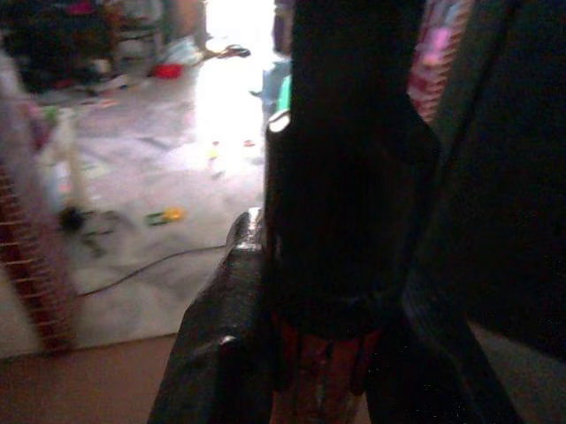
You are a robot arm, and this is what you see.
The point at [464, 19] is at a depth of 71.9 centimetres.
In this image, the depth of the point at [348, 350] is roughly 6.4 centimetres.
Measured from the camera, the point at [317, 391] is 7.1 centimetres away.
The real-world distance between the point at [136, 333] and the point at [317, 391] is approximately 102.4 centimetres.
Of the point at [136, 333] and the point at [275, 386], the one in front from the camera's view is the point at [275, 386].
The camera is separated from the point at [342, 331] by 6.1 centimetres.
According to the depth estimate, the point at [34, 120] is 91.7 centimetres from the camera.
